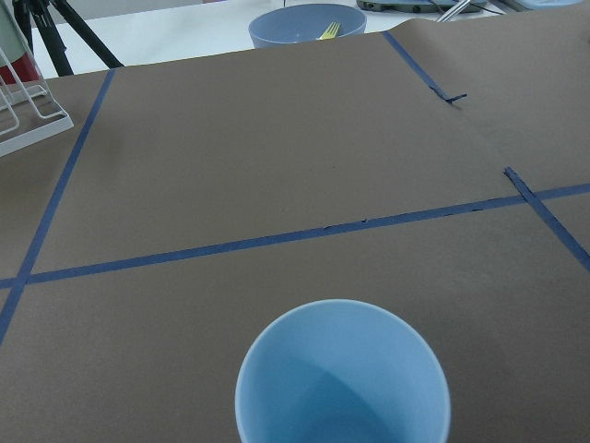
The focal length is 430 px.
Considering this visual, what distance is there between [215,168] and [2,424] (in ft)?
0.833

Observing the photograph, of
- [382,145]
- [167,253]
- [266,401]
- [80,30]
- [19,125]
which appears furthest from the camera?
[80,30]

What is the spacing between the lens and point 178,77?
1.875ft

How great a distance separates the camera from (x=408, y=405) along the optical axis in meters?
0.194

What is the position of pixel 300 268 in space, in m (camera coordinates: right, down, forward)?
(0.003, 0.032, 0.310)

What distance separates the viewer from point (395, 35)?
61.5cm

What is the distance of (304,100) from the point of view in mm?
495

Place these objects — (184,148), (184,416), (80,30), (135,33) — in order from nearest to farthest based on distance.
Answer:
(184,416)
(184,148)
(80,30)
(135,33)

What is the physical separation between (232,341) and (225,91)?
1.161 ft

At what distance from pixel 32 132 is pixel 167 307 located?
0.313 m

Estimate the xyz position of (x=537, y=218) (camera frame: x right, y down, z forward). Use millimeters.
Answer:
(184, -4, 325)

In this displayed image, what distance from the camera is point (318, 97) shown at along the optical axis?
498 millimetres

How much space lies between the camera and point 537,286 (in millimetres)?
279

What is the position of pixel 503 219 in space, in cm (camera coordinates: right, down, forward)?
(15.9, -0.4, 32.7)

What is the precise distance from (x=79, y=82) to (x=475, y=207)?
537 millimetres

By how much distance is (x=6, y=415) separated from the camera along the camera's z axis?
0.810ft

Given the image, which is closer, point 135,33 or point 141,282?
point 141,282

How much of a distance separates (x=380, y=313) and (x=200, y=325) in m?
0.138

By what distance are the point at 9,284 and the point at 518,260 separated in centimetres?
37.2

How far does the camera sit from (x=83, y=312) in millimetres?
297

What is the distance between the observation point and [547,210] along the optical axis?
12.96 inches

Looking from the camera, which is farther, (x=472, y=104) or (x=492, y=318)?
(x=472, y=104)

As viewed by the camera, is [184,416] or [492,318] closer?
[184,416]
